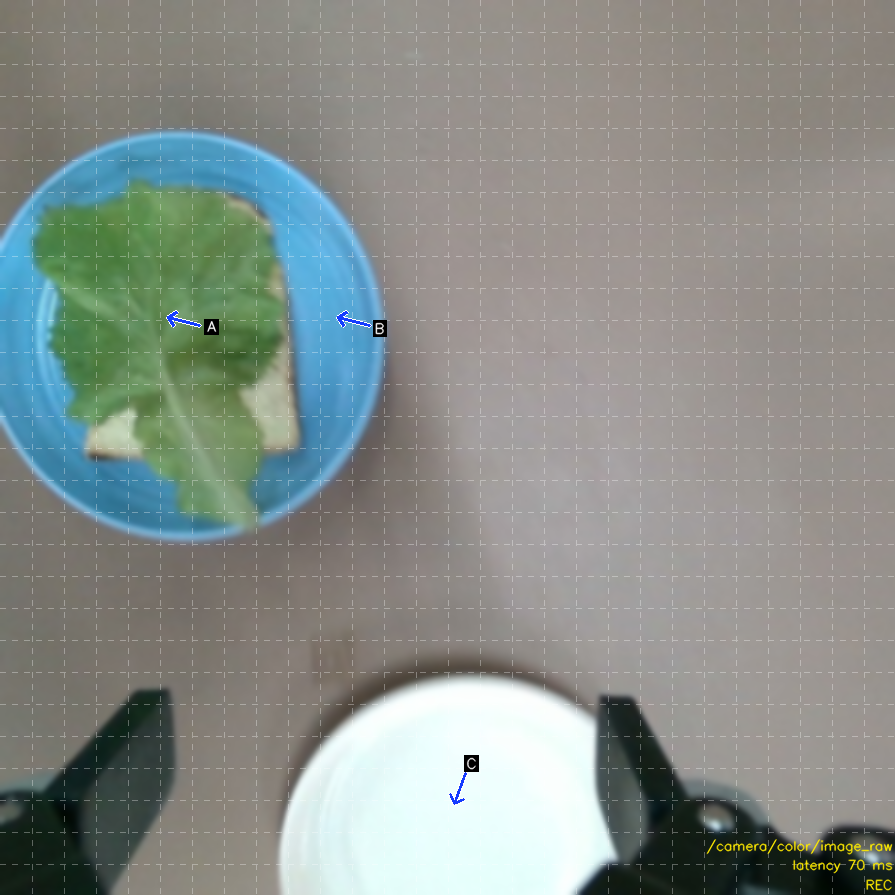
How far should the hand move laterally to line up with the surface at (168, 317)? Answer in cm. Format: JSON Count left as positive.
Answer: {"left_cm": 11.5}
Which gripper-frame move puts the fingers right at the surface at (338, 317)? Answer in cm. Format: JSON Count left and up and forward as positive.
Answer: {"left_cm": 3.8, "up_cm": 10.3, "forward_cm": 21.3}
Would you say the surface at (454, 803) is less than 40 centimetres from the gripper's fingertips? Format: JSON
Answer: {"value": true}
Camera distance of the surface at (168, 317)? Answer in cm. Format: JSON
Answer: {"value_cm": 34.1}
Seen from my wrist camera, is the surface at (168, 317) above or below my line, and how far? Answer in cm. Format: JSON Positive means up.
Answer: {"up_cm": 10.1}
